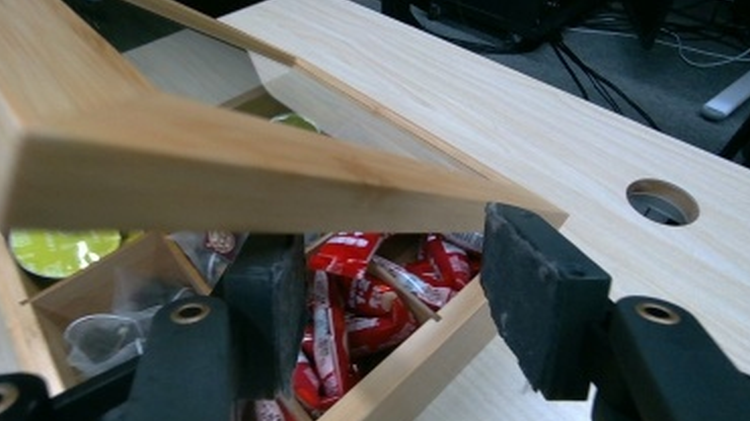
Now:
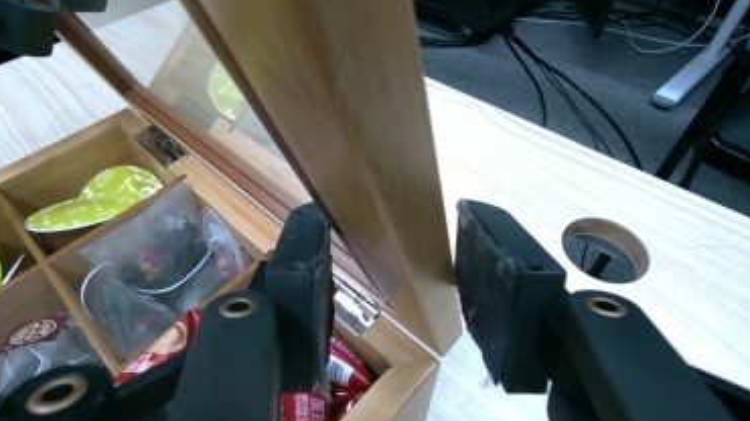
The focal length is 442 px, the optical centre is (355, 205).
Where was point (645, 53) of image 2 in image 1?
[696, 66]
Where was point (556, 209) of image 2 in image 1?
[620, 171]
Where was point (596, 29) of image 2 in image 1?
[648, 40]
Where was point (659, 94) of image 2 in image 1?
[709, 105]
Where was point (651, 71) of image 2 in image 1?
[702, 84]
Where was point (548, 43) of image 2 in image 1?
[597, 53]
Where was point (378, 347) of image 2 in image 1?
hidden
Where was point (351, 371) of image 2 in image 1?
hidden
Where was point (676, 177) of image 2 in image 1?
hidden
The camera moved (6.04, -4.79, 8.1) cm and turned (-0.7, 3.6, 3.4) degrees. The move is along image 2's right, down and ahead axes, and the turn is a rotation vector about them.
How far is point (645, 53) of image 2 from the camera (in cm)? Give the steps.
Match in image 1: (696, 66)
Lens distortion: small
With the camera's turn undone = (696, 66) rotated by (0.7, -3.6, -3.4) degrees = (647, 48)
Parallax in y = 48 - 53 = -5 px, too small to triangulate
Depth ≈ 158.8 cm
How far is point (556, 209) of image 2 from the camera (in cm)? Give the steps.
Match in image 1: (620, 171)
Lens distortion: small
With the camera's turn undone = (620, 171) rotated by (0.7, -3.6, -3.4) degrees = (581, 152)
Parallax in y = 152 - 209 = -57 px
Pixels from centre = 152 - 205 = -53 px
Depth = (focal length · move down - pixels from centre · move ahead) / parallax = (442 · (-4.79) - (-53) · 8.1) / (-57) = (-2117.18 - (-429.3)) / (-57) = -1687.88 / (-57) = 29.6 cm
